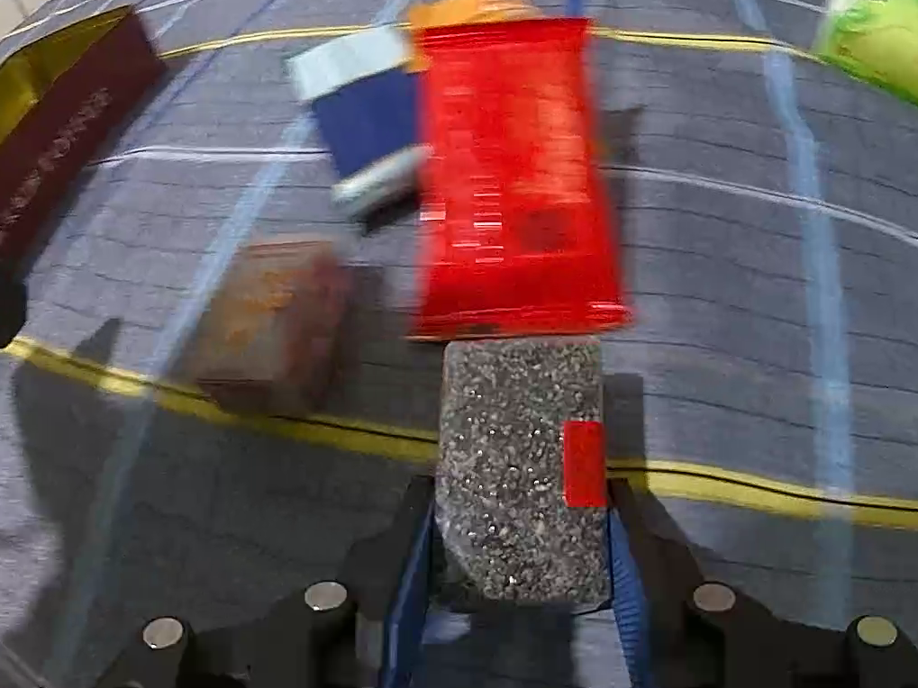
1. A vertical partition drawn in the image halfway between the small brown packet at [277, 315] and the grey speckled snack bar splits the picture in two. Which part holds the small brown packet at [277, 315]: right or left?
Left.
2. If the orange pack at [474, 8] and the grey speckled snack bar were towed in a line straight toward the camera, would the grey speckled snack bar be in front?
Yes.
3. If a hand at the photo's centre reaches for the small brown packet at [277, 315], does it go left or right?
Left.
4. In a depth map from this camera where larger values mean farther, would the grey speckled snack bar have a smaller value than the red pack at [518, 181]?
Yes.
